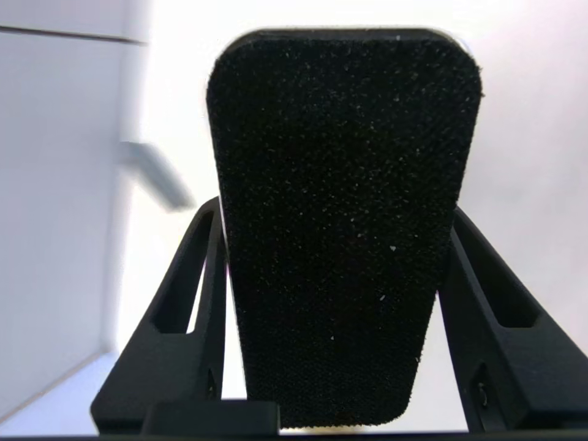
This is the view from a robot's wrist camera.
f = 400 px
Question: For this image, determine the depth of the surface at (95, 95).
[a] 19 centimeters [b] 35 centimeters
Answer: b

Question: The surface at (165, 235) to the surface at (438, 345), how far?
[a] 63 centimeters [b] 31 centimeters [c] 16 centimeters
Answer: b

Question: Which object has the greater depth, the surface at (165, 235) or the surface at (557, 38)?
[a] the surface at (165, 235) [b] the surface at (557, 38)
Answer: a

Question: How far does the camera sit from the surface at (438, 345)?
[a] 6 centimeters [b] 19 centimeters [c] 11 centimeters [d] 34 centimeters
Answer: d

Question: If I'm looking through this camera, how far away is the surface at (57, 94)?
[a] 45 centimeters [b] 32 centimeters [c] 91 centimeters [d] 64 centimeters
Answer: b

